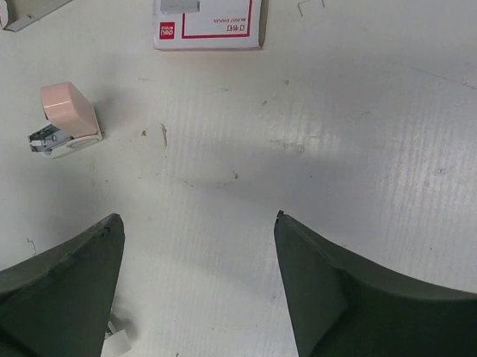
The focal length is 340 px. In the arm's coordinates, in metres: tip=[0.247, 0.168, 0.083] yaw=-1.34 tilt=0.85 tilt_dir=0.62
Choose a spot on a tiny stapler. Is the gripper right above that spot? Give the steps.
Tiny stapler: pixel (66, 120)
Spot straight below the gripper: (243, 199)
Error right in the image: about -0.082 m
Error up in the image: about 0.047 m
Image right, in the arm's axes = (cos(yaw), sin(yaw)) = (cos(-1.34), sin(-1.34)) = (0.229, -0.973)
Image up, in the arm's axes = (-sin(yaw), cos(yaw)) = (0.973, 0.229)
Move = error right * image right + error up * image up = -0.082 * (0.229, -0.973) + 0.047 * (0.973, 0.229) = (0.027, 0.091) m
Goal = tip + move = (0.247, 0.168) + (0.027, 0.091) = (0.274, 0.259) m
Length of the move = sqrt(0.027^2 + 0.091^2) = 0.095 m
Lined up (within 0.02 m)? 0.095 >= 0.02, so no
